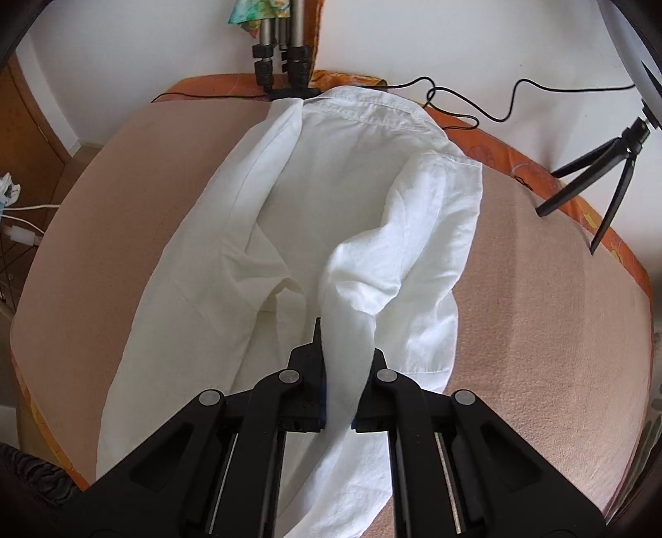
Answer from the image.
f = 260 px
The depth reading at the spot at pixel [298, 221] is 19.8 cm.
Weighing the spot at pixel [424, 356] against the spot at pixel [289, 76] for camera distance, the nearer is the spot at pixel [424, 356].
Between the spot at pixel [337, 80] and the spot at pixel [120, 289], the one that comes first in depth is the spot at pixel [120, 289].
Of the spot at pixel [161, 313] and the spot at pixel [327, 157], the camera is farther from the spot at pixel [327, 157].
